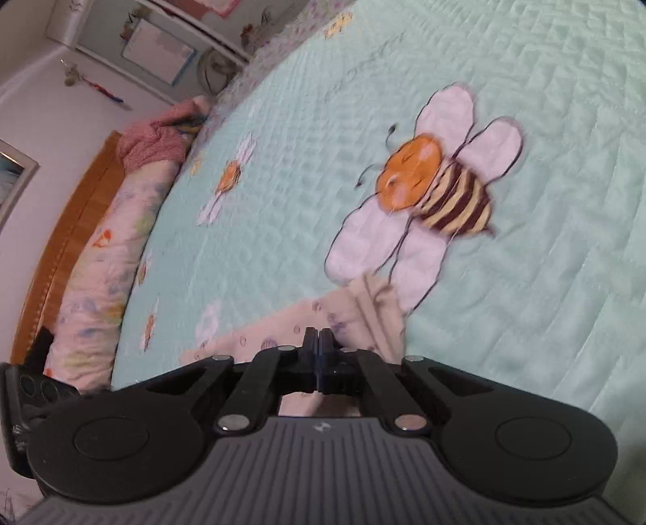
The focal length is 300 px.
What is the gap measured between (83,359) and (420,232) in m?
0.988

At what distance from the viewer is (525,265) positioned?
0.101 m

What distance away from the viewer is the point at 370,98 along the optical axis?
242mm

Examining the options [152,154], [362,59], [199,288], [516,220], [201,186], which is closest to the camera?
[516,220]

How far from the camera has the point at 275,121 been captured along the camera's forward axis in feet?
1.361

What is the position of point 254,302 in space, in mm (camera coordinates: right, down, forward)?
(-57, 32, 239)

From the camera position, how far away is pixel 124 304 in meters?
0.842

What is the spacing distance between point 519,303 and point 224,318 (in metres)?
0.245

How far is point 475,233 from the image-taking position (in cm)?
12.4

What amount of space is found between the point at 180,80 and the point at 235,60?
1.706 ft

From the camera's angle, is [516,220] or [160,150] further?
[160,150]

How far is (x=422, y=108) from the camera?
18.4cm

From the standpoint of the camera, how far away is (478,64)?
6.22 inches

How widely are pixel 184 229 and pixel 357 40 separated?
1.544ft

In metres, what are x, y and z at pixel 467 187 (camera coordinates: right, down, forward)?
(0.071, -0.038, 0.136)

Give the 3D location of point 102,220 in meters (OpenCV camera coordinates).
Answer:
(-0.917, -0.175, 0.988)

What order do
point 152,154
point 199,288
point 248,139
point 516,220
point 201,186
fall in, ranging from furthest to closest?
point 152,154
point 201,186
point 248,139
point 199,288
point 516,220

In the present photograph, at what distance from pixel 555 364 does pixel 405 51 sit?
0.287 meters

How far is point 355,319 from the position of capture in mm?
126

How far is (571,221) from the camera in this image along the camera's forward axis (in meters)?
0.090

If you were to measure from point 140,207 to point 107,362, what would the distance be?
589 mm

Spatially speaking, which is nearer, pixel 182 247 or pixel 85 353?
pixel 182 247

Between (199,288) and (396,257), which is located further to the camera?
(199,288)
